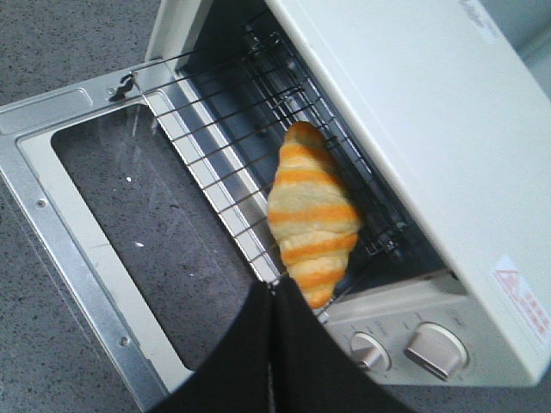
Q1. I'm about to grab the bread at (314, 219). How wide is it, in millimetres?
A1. 67 mm or so.

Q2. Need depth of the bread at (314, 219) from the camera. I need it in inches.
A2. Roughly 12.3 in.

